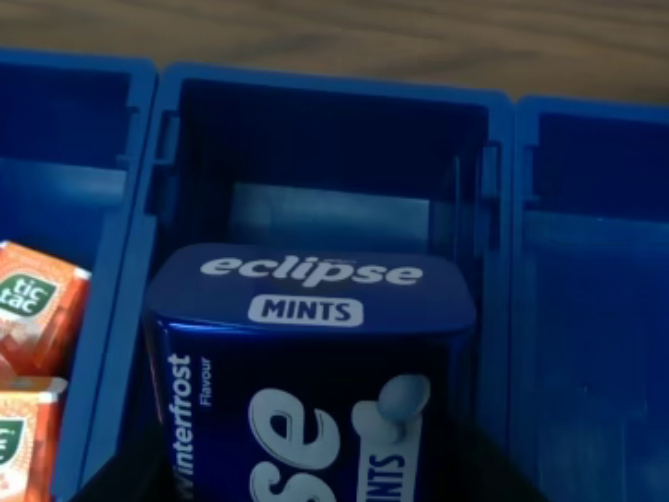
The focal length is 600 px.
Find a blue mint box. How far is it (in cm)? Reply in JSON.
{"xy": [309, 341], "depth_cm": 6.2}
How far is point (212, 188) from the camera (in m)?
0.206
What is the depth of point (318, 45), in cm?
26.7
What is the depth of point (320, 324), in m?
0.063
